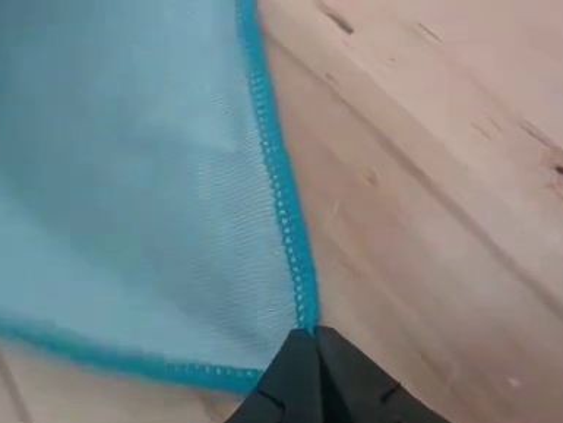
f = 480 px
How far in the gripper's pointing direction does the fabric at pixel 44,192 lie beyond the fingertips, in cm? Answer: Approx. 4.0 centimetres.
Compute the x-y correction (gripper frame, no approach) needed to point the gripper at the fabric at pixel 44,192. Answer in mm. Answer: Left: 73 millimetres, up: 27 millimetres.
